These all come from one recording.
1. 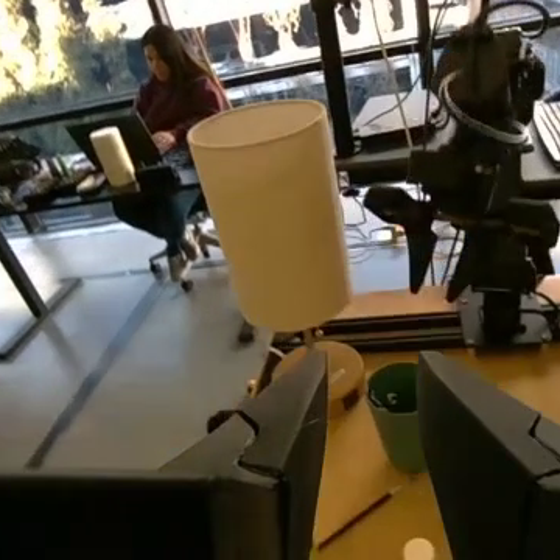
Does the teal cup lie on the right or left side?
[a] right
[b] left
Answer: a
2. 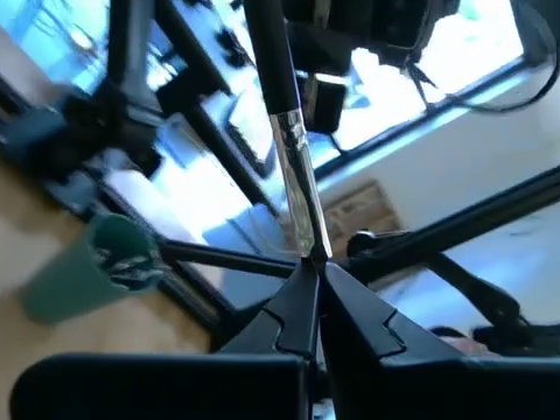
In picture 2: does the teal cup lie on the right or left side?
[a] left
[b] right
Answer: a
